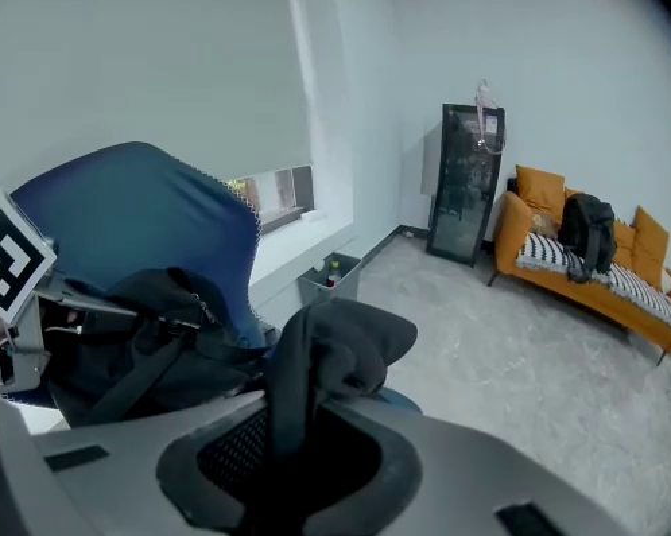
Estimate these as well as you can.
Which of the spot at pixel [267, 252] or the backrest near [142, 212] is the shorter distance from the camera?
the backrest near [142, 212]

Which one is less deep in the scene, the spot at pixel [247, 274] or the spot at pixel [400, 123]?
the spot at pixel [247, 274]

In three-dimensional space, how far apart are the spot at pixel [400, 123] and the backrest near [142, 212] in millimeters?
1683 millimeters

For my depth test, please say which of the spot at pixel [208, 183] and the spot at pixel [321, 163] is the farther object.
the spot at pixel [321, 163]

I need the actual distance from the spot at pixel [336, 235] to the spot at pixel [317, 138], not the on-screen one. (in millimeters)
482 millimeters

